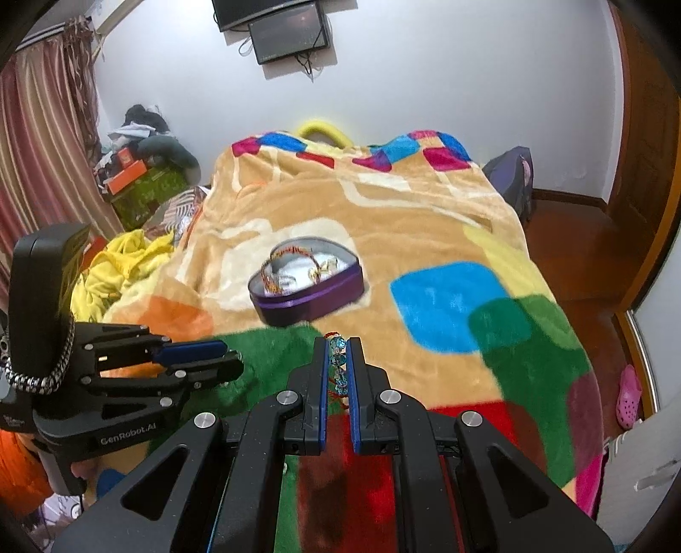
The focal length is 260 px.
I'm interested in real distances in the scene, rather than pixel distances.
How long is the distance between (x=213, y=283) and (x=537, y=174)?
1.832m

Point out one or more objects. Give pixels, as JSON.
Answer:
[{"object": "wooden floor", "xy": [566, 255]}]

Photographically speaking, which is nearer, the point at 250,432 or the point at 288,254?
the point at 250,432

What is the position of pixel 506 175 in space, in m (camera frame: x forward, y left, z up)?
(1.045, -0.891, 0.541)

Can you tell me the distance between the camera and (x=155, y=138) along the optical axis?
1.256 metres

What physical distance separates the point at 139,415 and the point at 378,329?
171 millimetres

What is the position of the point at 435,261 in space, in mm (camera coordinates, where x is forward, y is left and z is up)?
(245, -103, 19)

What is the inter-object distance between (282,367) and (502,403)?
15.9cm

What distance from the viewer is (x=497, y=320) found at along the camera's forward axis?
0.592 ft

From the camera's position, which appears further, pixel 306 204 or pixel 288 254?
pixel 306 204

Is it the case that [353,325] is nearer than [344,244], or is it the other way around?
[353,325]

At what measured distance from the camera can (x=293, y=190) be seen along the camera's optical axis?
1.286 ft

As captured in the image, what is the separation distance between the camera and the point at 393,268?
0.834 feet

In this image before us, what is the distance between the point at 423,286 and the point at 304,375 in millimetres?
164

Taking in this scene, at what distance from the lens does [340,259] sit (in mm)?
243

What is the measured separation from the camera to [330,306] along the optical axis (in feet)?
0.734

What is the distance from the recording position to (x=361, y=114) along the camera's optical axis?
48.61 inches

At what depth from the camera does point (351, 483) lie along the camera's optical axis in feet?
0.387
